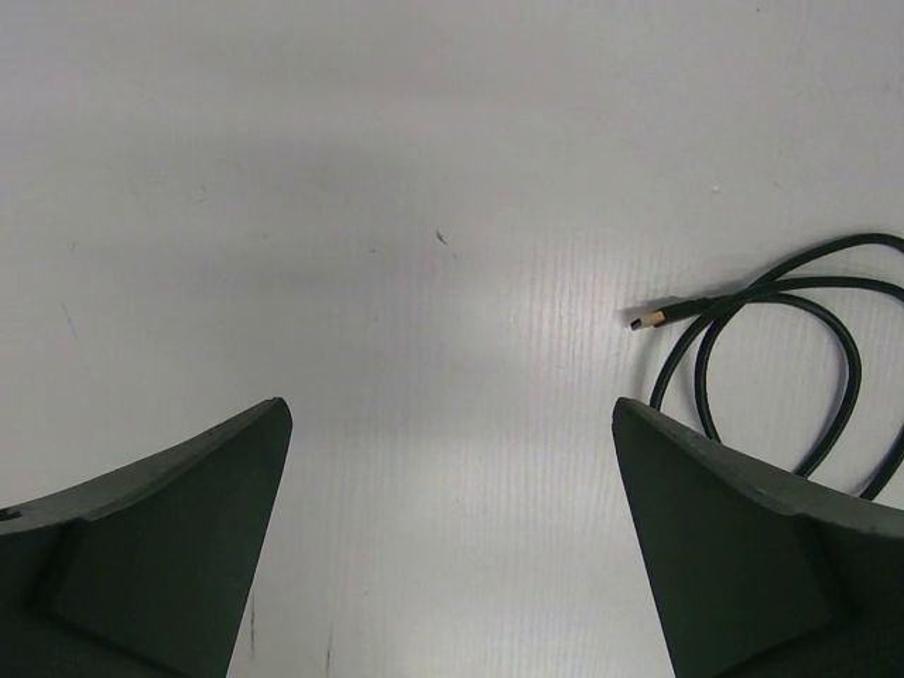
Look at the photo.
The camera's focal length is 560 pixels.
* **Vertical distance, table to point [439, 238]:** 0.00 m
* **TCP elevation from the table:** 0.13 m
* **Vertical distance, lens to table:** 0.27 m
